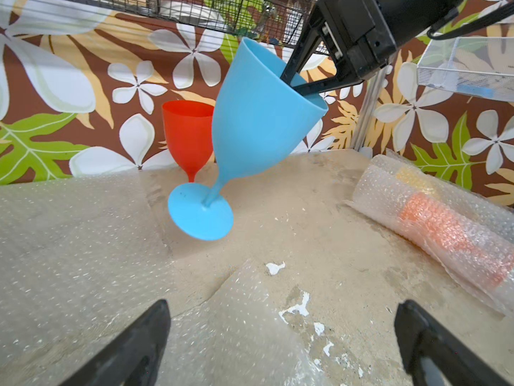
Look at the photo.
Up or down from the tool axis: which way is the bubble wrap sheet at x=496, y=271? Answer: Go down.
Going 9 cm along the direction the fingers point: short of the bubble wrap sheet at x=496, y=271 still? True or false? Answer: True.
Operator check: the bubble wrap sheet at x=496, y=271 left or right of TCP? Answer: I'd say right.
